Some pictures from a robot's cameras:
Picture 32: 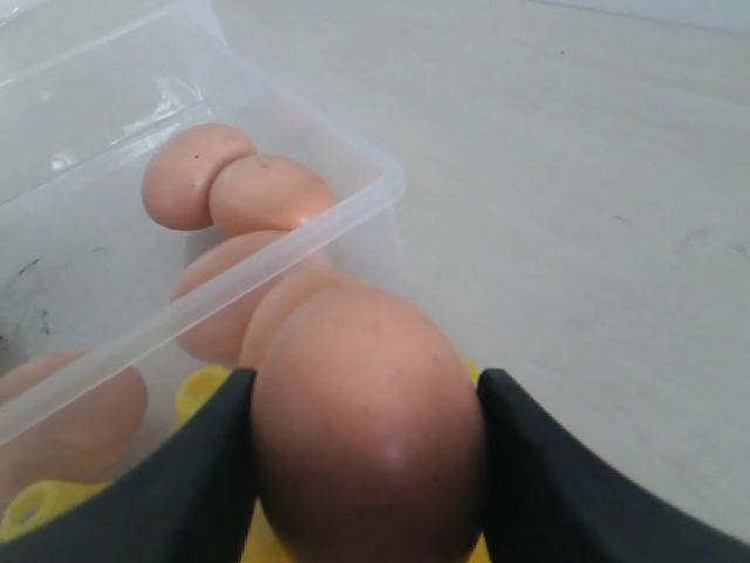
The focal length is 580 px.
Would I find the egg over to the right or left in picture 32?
left
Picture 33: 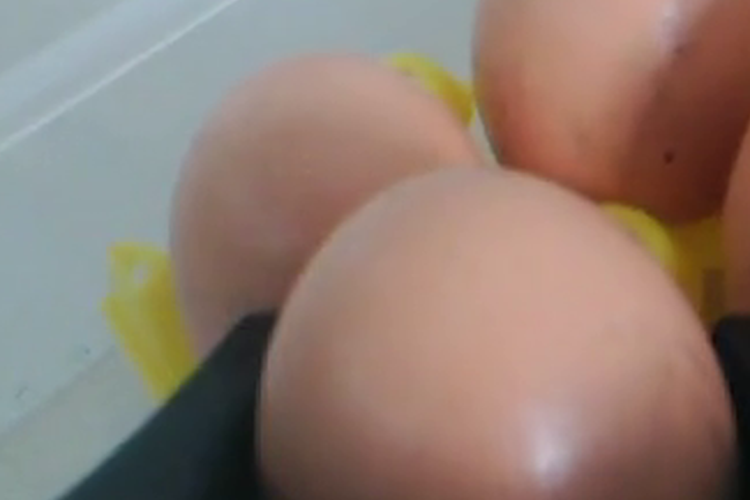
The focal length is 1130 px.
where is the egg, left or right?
right
